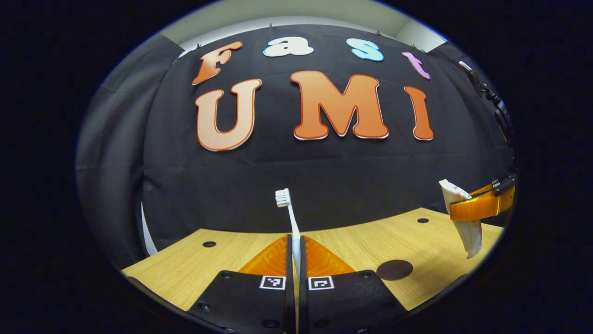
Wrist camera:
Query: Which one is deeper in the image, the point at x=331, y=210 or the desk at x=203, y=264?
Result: The point at x=331, y=210 is farther.
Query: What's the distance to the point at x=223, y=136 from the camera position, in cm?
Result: Somewhere near 53.7 centimeters.
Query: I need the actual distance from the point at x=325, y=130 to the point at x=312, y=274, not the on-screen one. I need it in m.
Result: 0.531 meters
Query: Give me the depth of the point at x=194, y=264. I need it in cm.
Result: Depth: 28.5 centimeters.
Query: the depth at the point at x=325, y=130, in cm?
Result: Approximately 53.0 centimeters.
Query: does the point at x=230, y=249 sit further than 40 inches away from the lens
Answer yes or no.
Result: no
